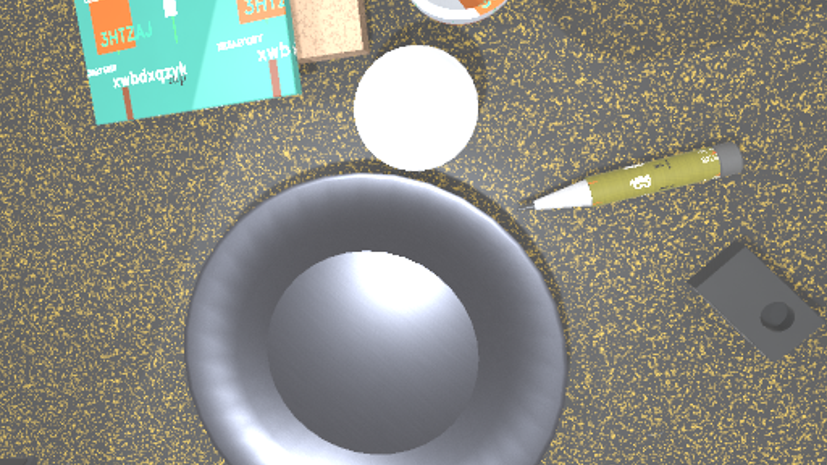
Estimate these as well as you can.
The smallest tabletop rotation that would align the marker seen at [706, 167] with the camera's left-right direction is 15°.
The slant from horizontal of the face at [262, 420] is 19°.
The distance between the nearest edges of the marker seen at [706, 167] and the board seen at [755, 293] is 0.039 m.
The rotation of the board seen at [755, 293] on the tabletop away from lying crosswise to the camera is 44°.
